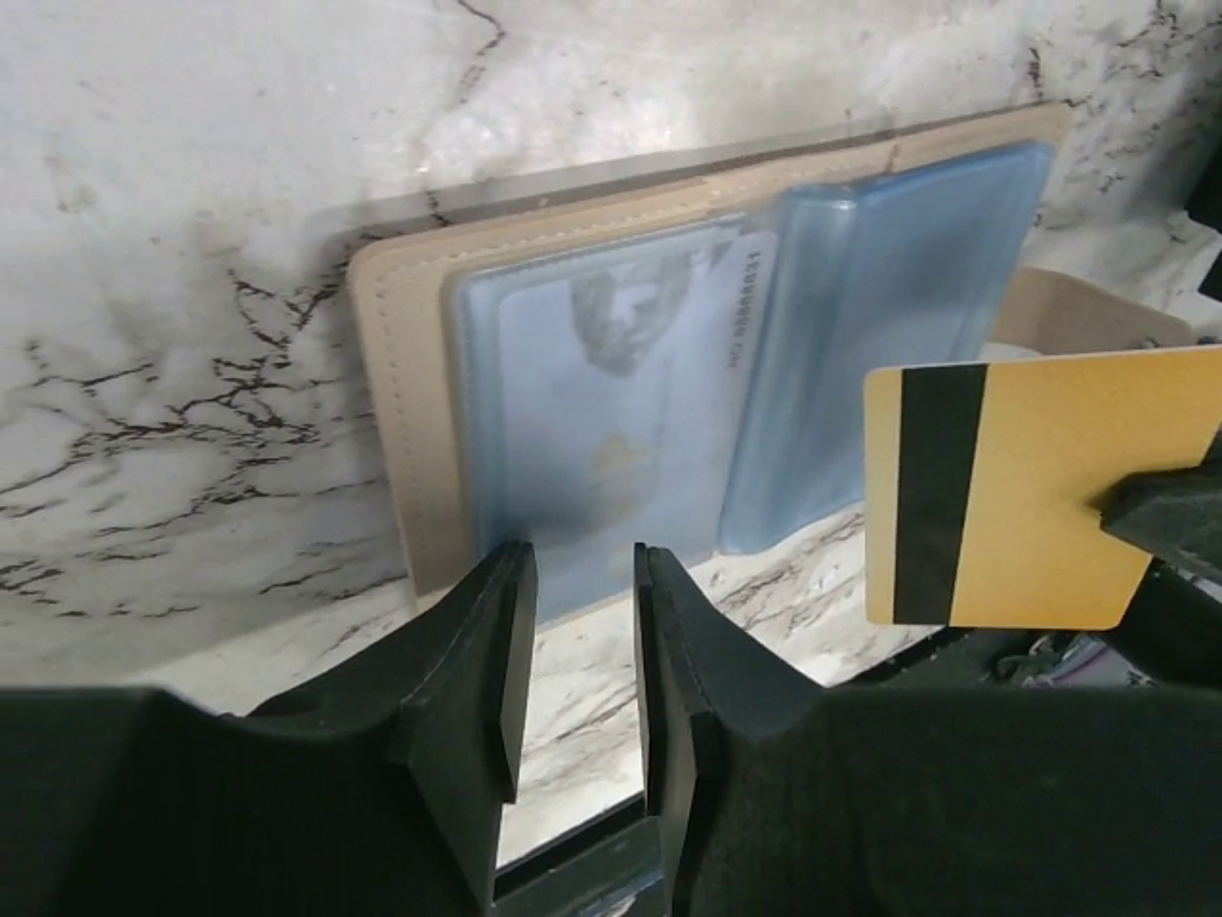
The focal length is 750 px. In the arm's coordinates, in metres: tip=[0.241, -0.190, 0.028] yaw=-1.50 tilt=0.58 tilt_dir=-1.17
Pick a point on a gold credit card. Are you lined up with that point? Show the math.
Gold credit card: pixel (995, 459)
Spot straight below the gripper: (564, 539)
Error right in the image ≈ 0.063 m
Error up in the image ≈ 0.026 m
Image right, in the arm's axes = (cos(yaw), sin(yaw)) = (cos(-1.50), sin(-1.50)) = (0.071, -0.997)
Image up, in the arm's axes = (-sin(yaw), cos(yaw)) = (0.997, 0.071)
Move = error right · image right + error up · image up = 0.063 · (0.071, -0.997) + 0.026 · (0.997, 0.071) = (0.030, -0.061) m
Target = tip + move = (0.241, -0.190) + (0.030, -0.061) = (0.271, -0.251) m
Length of the move = √(0.030² + (-0.061)²) = 0.068 m
Lined up (within 0.02 m)? 0.068 ≥ 0.02, so no
